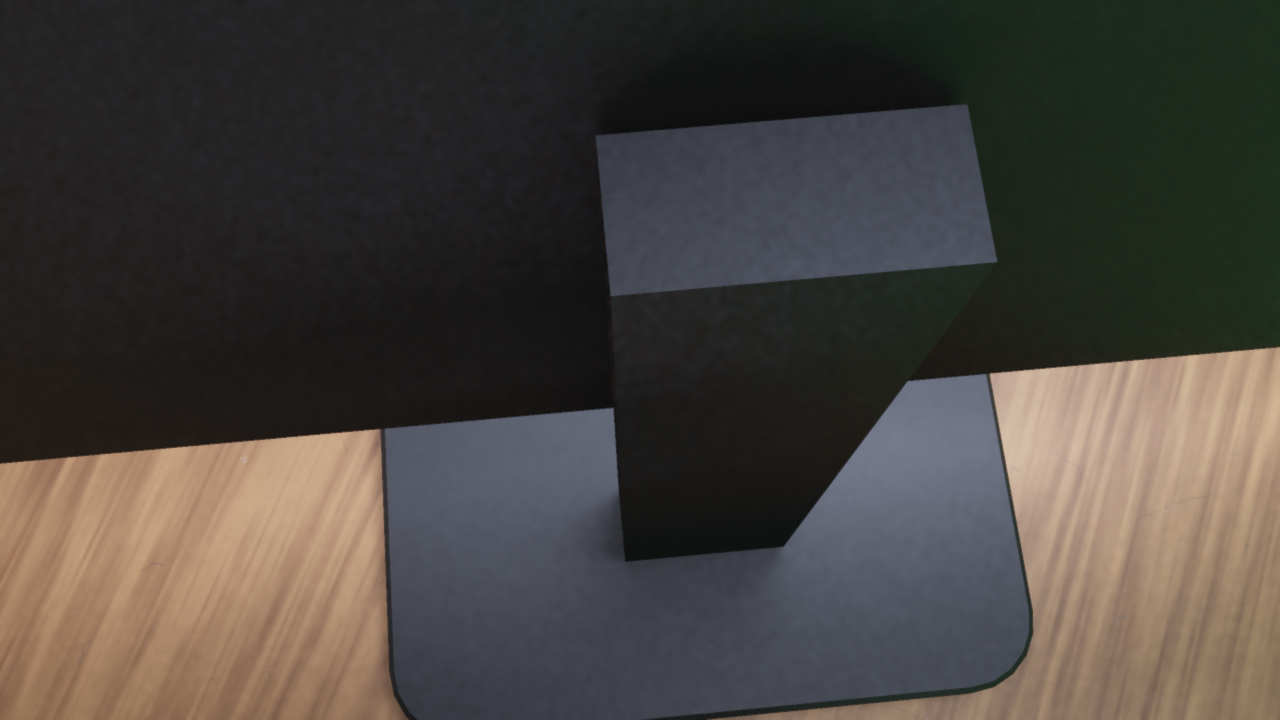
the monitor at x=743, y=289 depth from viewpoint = 18 centimeters
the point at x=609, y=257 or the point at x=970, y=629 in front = The point at x=609, y=257
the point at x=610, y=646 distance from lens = 43 centimeters
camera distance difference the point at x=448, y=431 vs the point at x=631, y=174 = 27 centimeters
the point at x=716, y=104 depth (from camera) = 18 centimeters
